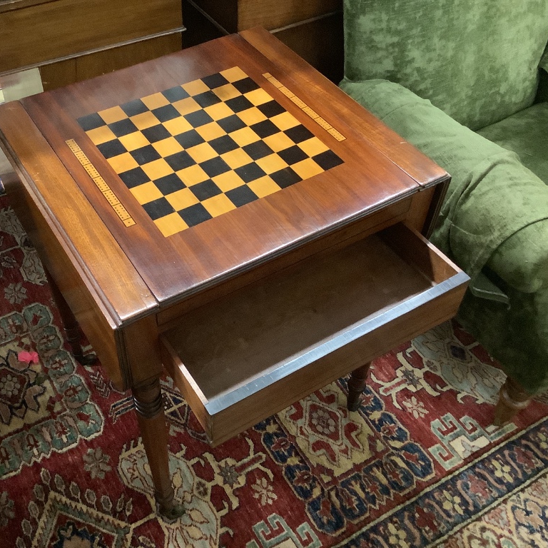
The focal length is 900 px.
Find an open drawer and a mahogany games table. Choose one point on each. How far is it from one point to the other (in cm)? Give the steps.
Open drawer: pixel (307, 327), depth ≈ 143.4 cm
Mahogany games table: pixel (227, 230), depth ≈ 137.0 cm
Difference across the image ≈ 19.9 cm
Depth difference = 143.4 - 137.0 = 6.4 cm
Total distance = √(difference across the image² + depth difference²) = √(19.9² + 6.4²) = 20.9 cm
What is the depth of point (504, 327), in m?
1.708
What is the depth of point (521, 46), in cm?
191.9
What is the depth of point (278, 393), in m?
1.323
